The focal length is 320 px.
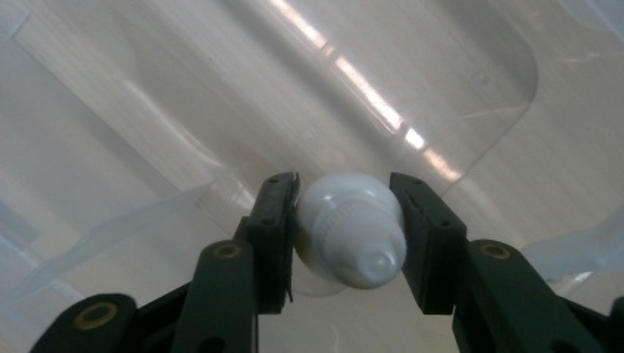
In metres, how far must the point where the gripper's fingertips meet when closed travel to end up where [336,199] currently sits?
0.030

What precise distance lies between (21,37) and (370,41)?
0.175 metres

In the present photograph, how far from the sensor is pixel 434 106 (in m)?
0.162

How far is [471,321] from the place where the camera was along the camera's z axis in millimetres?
66

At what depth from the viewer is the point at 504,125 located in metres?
0.163

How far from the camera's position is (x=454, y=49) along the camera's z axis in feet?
0.518

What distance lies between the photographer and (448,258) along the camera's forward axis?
74mm

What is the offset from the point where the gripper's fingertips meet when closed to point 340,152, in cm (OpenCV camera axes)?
(0.6, -1.9, 5.4)

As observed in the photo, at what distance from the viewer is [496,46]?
0.516ft

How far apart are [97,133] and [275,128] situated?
94 millimetres

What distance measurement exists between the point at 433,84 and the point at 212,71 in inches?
4.39

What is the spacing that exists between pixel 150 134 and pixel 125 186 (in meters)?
0.032

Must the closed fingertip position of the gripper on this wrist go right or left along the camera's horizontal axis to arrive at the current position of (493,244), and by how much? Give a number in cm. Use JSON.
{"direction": "right", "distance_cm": 3.2}

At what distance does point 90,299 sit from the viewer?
5.8 cm

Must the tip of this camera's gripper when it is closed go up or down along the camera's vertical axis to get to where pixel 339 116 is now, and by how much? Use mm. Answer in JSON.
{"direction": "up", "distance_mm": 37}

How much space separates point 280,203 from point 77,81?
5.79 inches

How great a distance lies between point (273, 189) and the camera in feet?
0.315

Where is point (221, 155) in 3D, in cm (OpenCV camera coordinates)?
(-4.7, -1.1, 16.8)

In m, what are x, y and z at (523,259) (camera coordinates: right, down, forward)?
(0.044, 0.018, 0.067)

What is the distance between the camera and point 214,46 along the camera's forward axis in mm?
159

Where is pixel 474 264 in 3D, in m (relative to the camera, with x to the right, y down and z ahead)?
(0.034, 0.018, 0.065)
